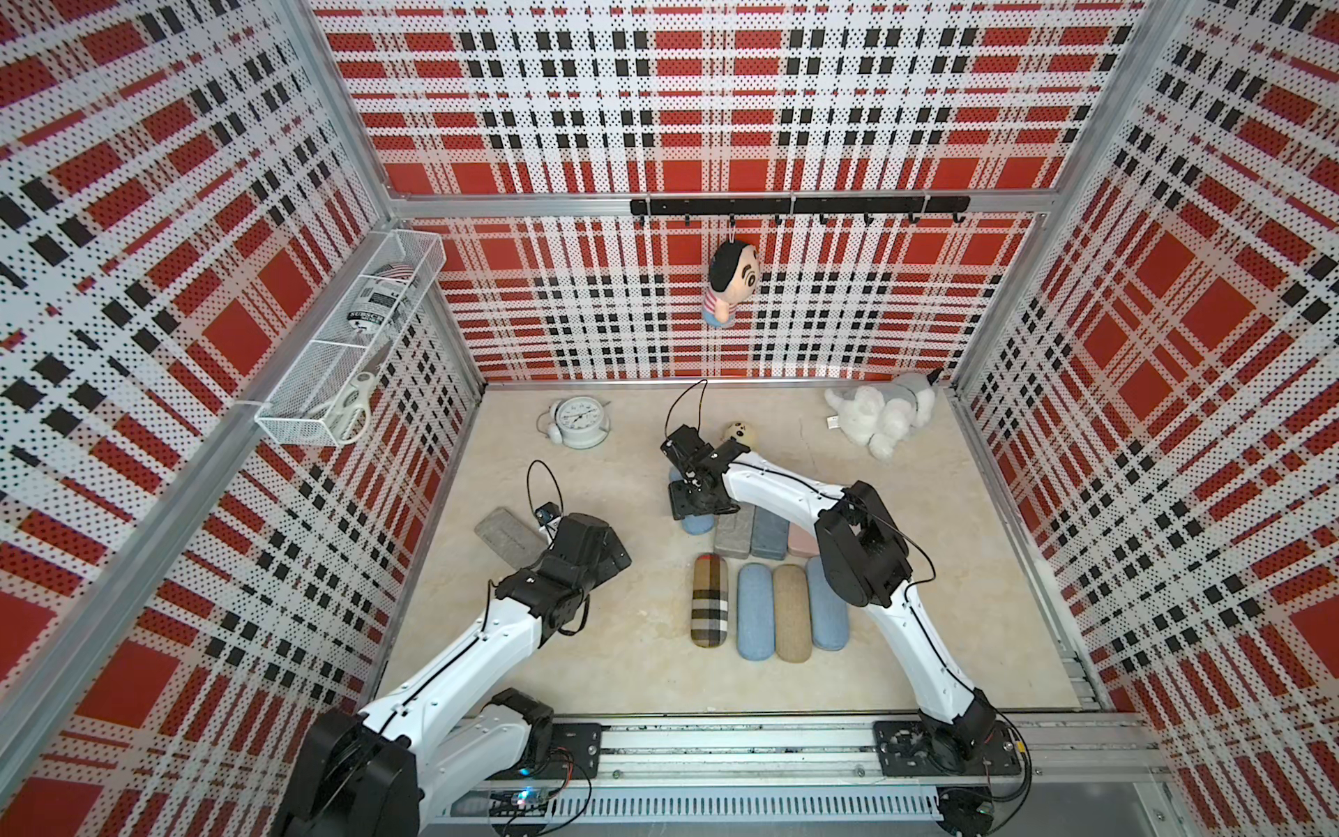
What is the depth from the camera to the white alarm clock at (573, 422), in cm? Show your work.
Edges: (573, 395), (573, 448)
Actual span ≈ 12.0 cm
Span in pixels = 448 - 395 = 53 px
Focal length ≈ 510 px
Distance = focal length · actual span / span in pixels = 510 · 12.0 / 53 = 115.5 cm
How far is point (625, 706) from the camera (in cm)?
79.6
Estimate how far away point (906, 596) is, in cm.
62.2
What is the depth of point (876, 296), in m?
1.110
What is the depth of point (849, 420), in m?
1.079
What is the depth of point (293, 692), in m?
0.711
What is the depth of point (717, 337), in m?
1.209
